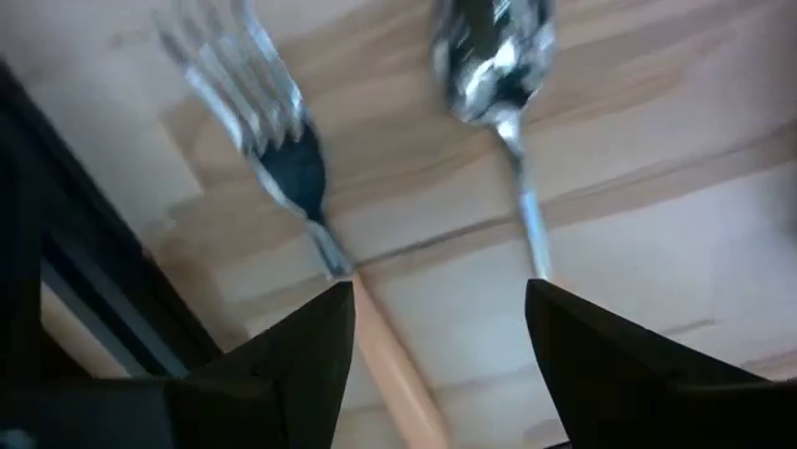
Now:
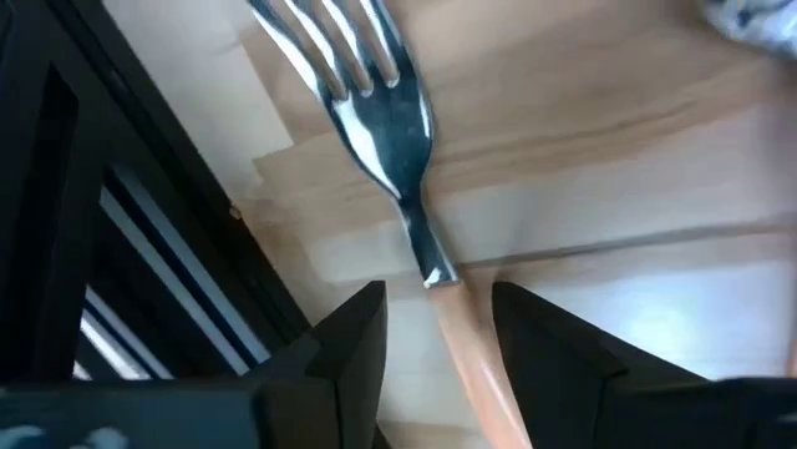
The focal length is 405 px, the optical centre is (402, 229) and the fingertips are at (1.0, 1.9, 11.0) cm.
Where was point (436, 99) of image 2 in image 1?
[325, 152]
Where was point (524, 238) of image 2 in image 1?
[396, 238]
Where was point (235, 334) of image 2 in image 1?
[151, 355]
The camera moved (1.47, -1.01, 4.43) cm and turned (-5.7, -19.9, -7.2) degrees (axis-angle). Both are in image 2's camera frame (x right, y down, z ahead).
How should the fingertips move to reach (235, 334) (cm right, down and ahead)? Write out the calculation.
Match in image 1: (151, 355)
Lens distortion: small
Without the rotation = (151, 355) rotated by (5.7, 19.9, 7.2) degrees = (311, 279)
Shift in x = 311 - 235 = 76 px
Pixels from centre = 311 - 402 = -91 px
Depth = (focal length × move right - pixels from centre × move ahead) / shift = (405 × 1.47 - (-91) × 4.43) / 76 = (595.35 - (-403.13)) / 76 = 998.48 / 76 = 13.1 cm
Right of the camera = (x - centre x) × depth / focal length = (235 - 402) × 13.1 / 405 = -5.4 cm
Down from the camera = (y - centre y) × depth / focal length = (334 - 229) × 13.1 / 405 = 3.4 cm
From the fingertips = (right, down, depth) - fingertips = (-5.4, 3.4, 13.1) - (1.0, 1.9, 11.0) = (-6.4, 1.5, 2.1) cm
Between the fingers? no
